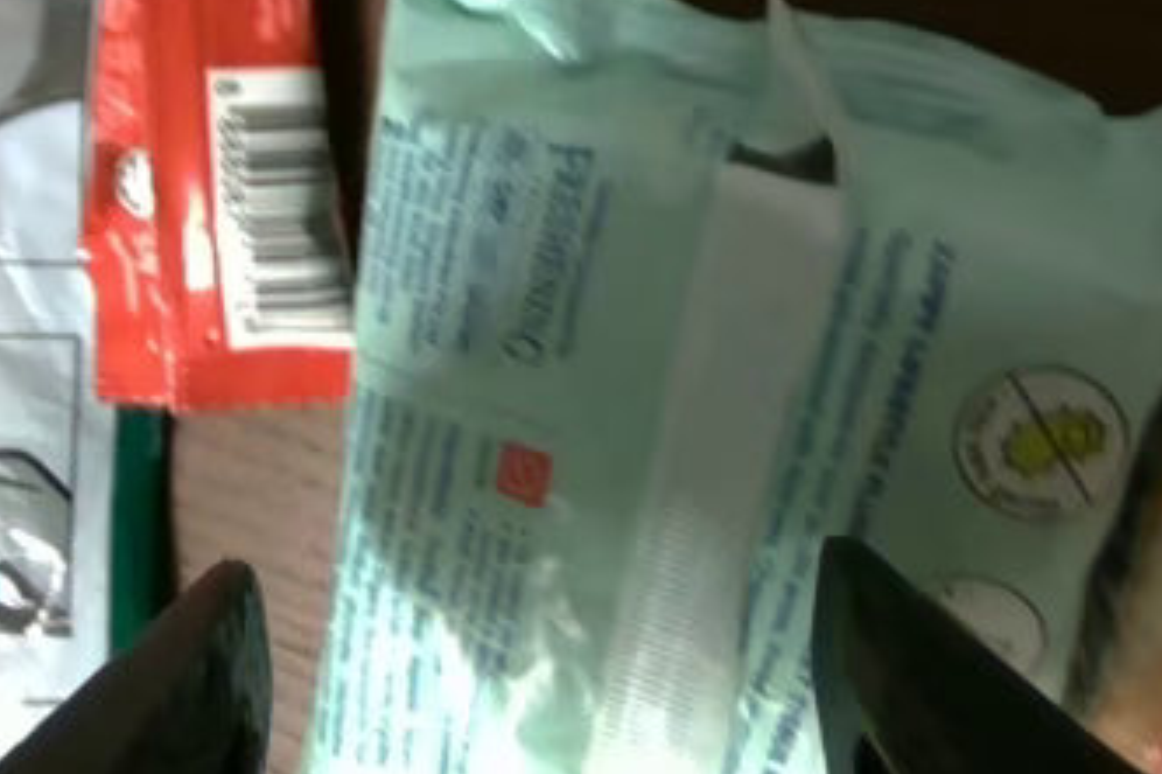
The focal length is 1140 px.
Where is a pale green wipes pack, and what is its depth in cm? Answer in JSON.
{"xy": [792, 271], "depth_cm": 9.4}
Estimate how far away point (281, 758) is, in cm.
14.7
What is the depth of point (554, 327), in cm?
10.2
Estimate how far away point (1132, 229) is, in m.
0.089
